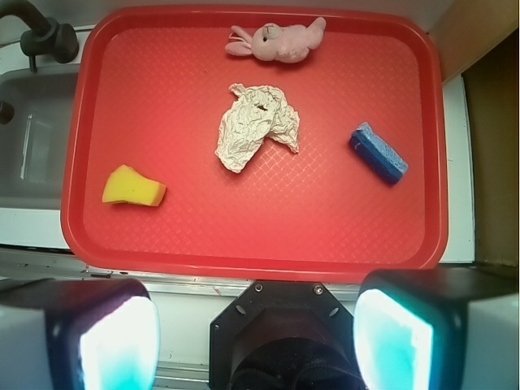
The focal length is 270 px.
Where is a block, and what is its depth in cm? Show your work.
Pixel: (378, 153)
Edge pixels: (354, 131), (401, 178)
Span in pixels = √((401 − 354)² + (178 − 131)²) = 66 px
Physical span ≈ 7.3 cm
Distance from the camera = focal length × physical span / span in pixels = 270 × 7.3 / 66 = 29.9 cm
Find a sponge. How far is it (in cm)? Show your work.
Pixel: (132, 187)
Edge pixels: (106, 183), (166, 188)
Span in pixels = √((166 − 106)² + (188 − 183)²) = 60 px
Physical span ≈ 6.6 cm
Distance from the camera = focal length × physical span / span in pixels = 270 × 6.6 / 60 = 29.7 cm
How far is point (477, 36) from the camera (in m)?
0.244
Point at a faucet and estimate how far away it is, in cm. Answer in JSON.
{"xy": [36, 32], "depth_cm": 28.4}
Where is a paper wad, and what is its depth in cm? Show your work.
Pixel: (256, 126)
Edge pixels: (219, 127), (298, 132)
Span in pixels = √((298 − 219)² + (132 − 127)²) = 79 px
Physical span ≈ 8.8 cm
Distance from the camera = focal length × physical span / span in pixels = 270 × 8.8 / 79 = 30.1 cm
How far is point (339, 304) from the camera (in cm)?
28.3
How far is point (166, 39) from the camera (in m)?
0.322
